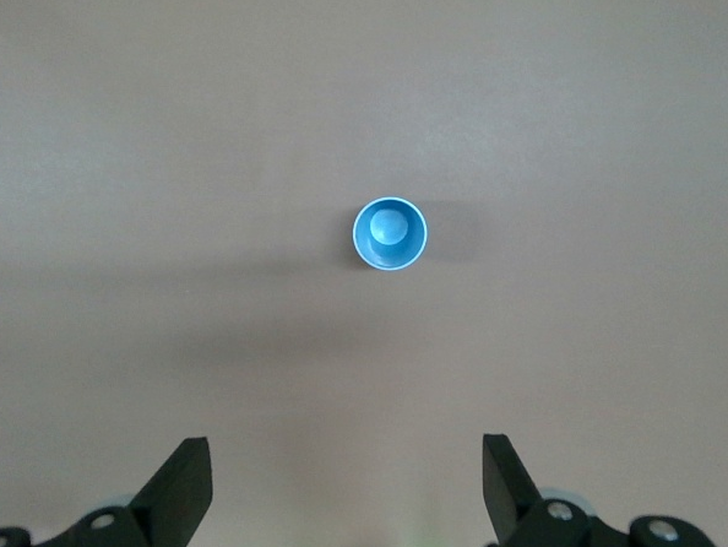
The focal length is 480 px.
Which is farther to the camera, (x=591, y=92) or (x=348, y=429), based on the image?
(x=348, y=429)

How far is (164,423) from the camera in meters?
0.68

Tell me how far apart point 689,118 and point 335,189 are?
1.457 ft

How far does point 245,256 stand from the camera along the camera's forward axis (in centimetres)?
62.6

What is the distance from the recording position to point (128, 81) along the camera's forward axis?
1.949ft

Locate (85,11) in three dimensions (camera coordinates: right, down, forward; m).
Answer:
(-0.339, -0.319, 0.582)

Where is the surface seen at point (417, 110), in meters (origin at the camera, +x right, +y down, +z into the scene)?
(0.066, -0.200, 0.580)

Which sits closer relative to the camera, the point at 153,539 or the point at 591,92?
the point at 153,539

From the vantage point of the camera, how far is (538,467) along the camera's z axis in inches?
25.83

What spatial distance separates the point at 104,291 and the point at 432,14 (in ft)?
1.81

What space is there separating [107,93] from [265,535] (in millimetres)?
644

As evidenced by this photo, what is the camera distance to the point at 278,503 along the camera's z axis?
0.69 m

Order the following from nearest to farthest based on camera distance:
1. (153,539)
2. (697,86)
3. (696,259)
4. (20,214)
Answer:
(153,539) → (697,86) → (696,259) → (20,214)

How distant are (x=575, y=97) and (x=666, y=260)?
239 millimetres

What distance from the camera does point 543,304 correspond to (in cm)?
61.5

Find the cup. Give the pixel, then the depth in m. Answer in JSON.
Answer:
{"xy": [390, 234], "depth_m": 0.601}

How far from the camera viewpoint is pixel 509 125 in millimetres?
577

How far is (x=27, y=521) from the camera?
718 mm
